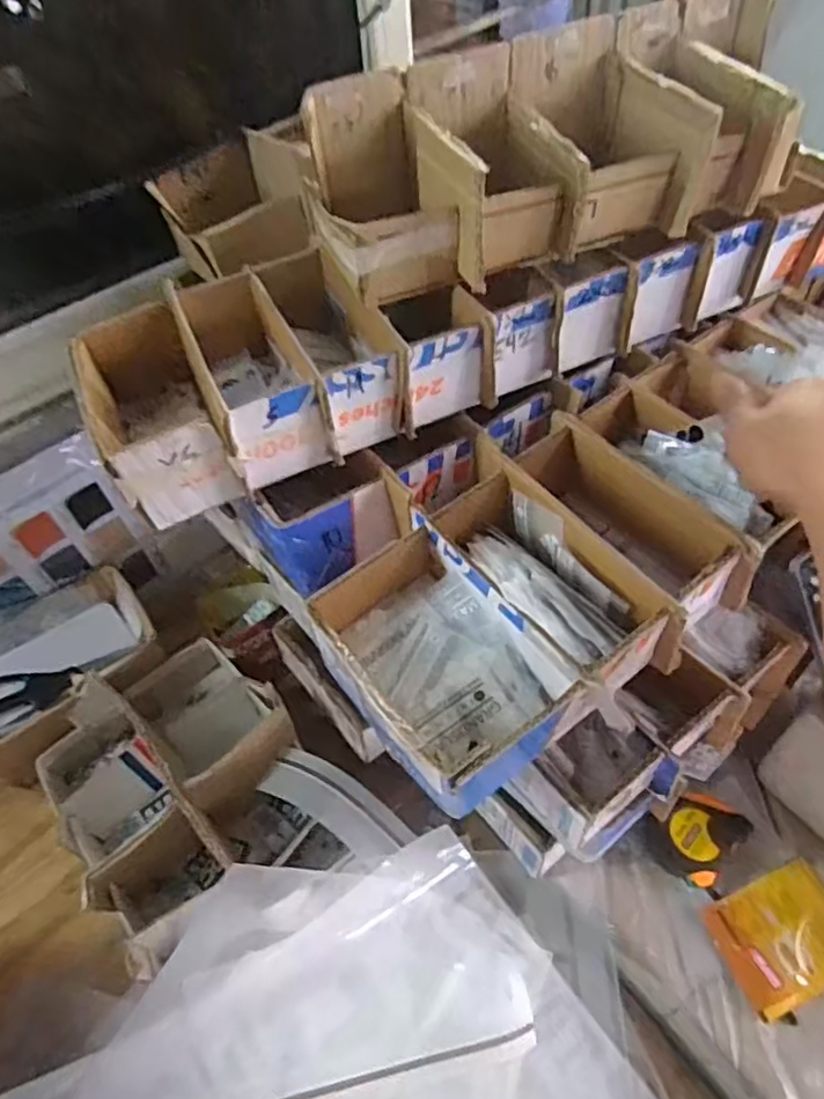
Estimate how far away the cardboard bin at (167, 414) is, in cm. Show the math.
Endpoints: (108, 320), (190, 519)
Actual size ≈ 15.3 cm
Size in pixels = √((190 - 108)² + (519 - 320)²) = 215 px
Focal length ≈ 710 px
Distance from the camera = focal length · actual size / size in pixels = 710 · 15.3 / 215 = 50.5 cm
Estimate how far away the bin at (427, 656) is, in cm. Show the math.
Endpoints: (354, 569), (525, 765)
Actual size ≈ 16.5 cm
Size in pixels = √((525 - 354)² + (765 - 569)²) = 260 px
Distance from the camera = focal length · actual size / size in pixels = 710 · 16.5 / 260 = 45.1 cm
